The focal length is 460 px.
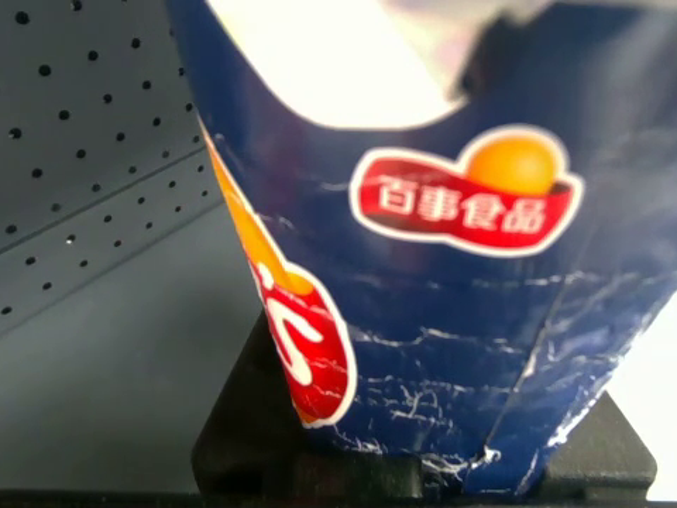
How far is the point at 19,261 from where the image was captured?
0.271 metres

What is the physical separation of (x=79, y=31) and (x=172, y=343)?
0.588ft

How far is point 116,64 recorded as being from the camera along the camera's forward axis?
25.4 cm

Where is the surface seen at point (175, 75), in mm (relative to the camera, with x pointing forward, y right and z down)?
(285, -98, -108)

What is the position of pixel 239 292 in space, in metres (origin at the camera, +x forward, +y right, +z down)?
(0.328, -0.069, 0.027)

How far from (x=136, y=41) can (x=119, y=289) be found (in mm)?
157

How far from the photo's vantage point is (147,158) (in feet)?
0.991

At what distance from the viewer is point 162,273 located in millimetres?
331

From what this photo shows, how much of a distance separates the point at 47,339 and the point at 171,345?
0.073 m

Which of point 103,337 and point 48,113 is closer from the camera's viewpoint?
point 48,113

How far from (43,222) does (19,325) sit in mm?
72

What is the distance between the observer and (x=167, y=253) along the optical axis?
342mm

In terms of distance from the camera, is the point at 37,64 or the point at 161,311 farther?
the point at 161,311

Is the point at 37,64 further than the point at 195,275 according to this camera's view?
No

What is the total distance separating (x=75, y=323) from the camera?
0.298m

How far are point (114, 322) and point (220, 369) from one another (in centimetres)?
7.7

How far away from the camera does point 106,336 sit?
11.59 inches

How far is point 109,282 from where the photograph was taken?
0.320 m

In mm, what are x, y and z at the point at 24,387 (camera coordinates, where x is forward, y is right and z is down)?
(268, -178, 76)

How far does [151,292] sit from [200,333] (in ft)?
0.158

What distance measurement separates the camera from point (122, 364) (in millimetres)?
284
